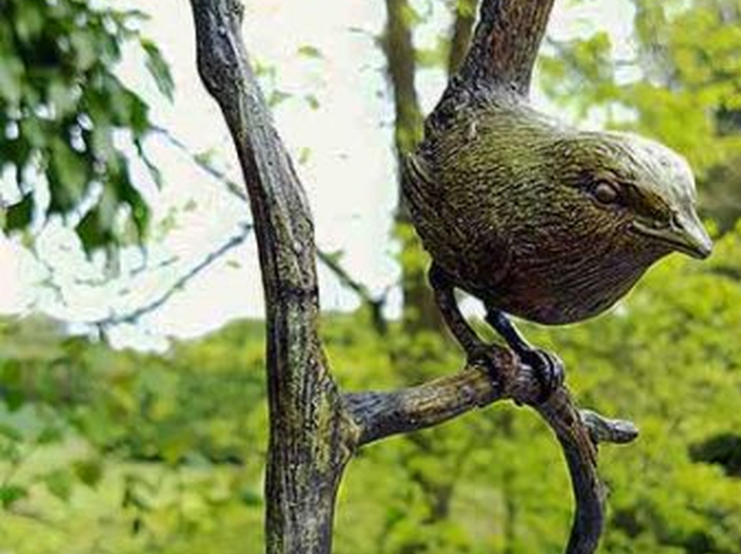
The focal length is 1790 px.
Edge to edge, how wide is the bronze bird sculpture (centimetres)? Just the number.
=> 8.0
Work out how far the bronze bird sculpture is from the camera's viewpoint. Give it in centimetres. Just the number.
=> 46.0
